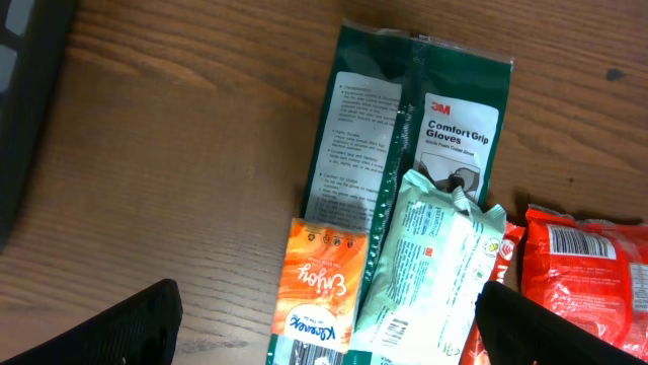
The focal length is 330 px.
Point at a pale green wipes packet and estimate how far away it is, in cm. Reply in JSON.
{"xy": [443, 237], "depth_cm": 21.5}
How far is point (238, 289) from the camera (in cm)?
24.4
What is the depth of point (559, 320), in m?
0.069
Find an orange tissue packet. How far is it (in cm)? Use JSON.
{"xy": [318, 295], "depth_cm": 20.3}
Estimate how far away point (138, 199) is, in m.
0.244
